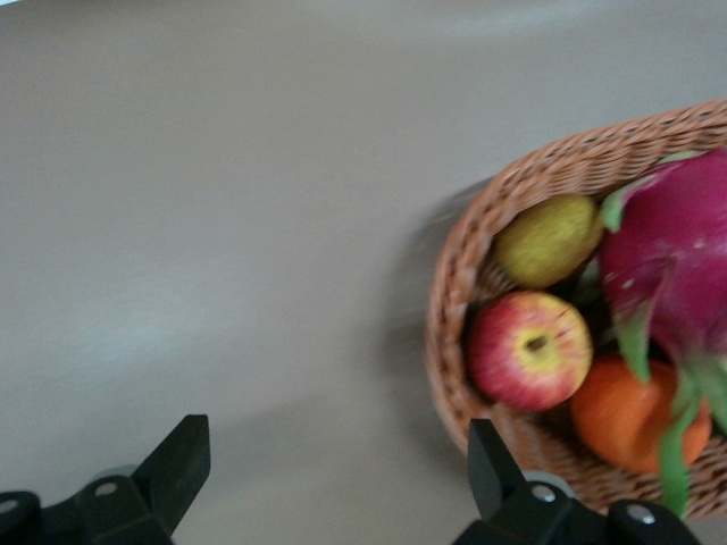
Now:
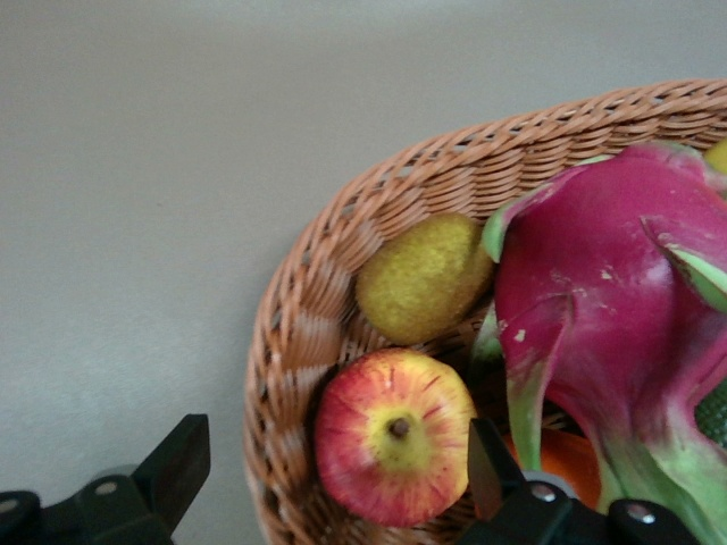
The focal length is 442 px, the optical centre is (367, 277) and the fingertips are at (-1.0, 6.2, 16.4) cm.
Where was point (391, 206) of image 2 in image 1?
[531, 187]
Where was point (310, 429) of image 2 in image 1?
[464, 345]
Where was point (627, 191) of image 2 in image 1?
[716, 183]
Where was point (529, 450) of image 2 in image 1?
[635, 357]
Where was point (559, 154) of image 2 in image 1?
[656, 150]
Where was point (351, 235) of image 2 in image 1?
[503, 209]
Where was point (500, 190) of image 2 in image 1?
[604, 175]
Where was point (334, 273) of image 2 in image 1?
[485, 236]
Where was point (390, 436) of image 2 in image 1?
[531, 349]
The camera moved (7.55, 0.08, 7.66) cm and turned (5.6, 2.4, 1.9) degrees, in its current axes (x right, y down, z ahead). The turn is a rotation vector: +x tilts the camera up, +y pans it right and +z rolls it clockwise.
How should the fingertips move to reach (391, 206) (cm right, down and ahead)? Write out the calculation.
Match in image 1: (531, 187)
Lens distortion: small
Corrected for the turn = (531, 187) rotated by (-5.6, -2.4, -1.9) degrees = (506, 227)
Shift in x = 506 − 391 = 115 px
Pixels from centre = 506 − 367 = 139 px
Depth = (focal length × move right − pixels from centre × move ahead) ÷ shift = (442 × 7.55 − 139 × 7.66) ÷ 115 = (3337.1 − 1064.74) ÷ 115 = 2272.36 ÷ 115 = 19.8 cm
Right of the camera = (x − centre x) × depth ÷ focal length = (391 − 367) × 19.8 ÷ 442 = 1.1 cm
Down from the camera = (y − centre y) × depth ÷ focal length = (206 − 277) × 19.8 ÷ 442 = -3.2 cm
Offset = (right, down, depth) − fingertips = (1.1, -3.2, 19.8) − (-1.0, 6.2, 16.4) = (2.1, -9.4, 3.4) cm
Would closing now pinch that exact spot? no
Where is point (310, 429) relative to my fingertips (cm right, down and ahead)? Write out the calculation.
Match in image 1: (464, 345)
Lens distortion: small
Corrected for the turn = (464, 345) rotated by (-5.6, -2.4, -1.9) degrees = (449, 386)
Shift in x = 449 − 310 = 139 px
Pixels from centre = 449 − 367 = 82 px
Depth = (focal length × move right − pixels from centre × move ahead) ÷ shift = (442 × 7.55 − 82 × 7.66) ÷ 139 = (3337.1 − 628.12) ÷ 139 = 2708.98 ÷ 139 = 19.5 cm
Right of the camera = (x − centre x) × depth ÷ focal length = (310 − 367) × 19.5 ÷ 442 = -2.5 cm
Down from the camera = (y − centre y) × depth ÷ focal length = (429 − 277) × 19.5 ÷ 442 = 6.7 cm
Offset = (right, down, depth) − fingertips = (-2.5, 6.7, 19.5) − (-1.0, 6.2, 16.4) = (-1.5, 0.5, 3.1) cm
Would closing now pinch that exact spot? no
